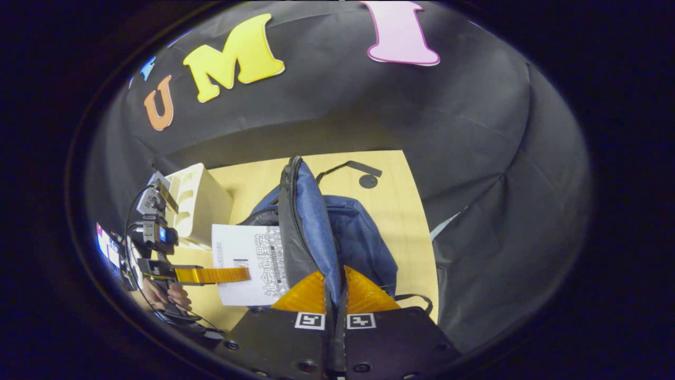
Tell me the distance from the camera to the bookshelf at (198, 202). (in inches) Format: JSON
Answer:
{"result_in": 14.6}
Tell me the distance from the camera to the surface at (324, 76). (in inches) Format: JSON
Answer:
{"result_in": 12.7}
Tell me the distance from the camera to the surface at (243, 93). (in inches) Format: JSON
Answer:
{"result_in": 14.1}
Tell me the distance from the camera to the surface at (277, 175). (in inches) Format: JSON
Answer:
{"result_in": 23.4}
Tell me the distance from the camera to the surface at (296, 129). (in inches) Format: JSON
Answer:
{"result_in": 19.1}
